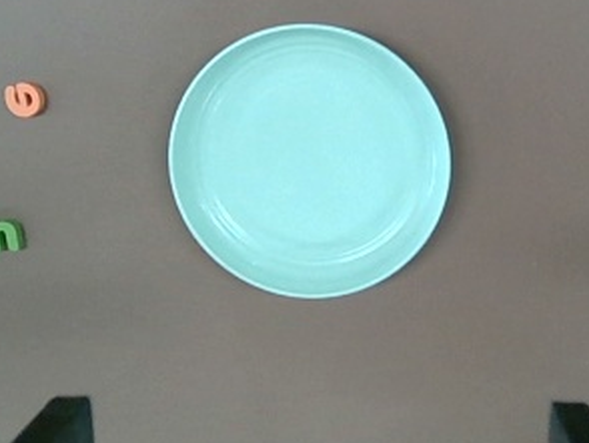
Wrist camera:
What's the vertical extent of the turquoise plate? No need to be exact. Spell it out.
Eighteen millimetres.
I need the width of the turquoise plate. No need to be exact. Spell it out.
One hundred ninety-eight millimetres.
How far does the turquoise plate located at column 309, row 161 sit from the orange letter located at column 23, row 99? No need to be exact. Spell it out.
Two hundred fourteen millimetres.
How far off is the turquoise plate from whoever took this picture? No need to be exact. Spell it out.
Five hundred sixty-three millimetres.
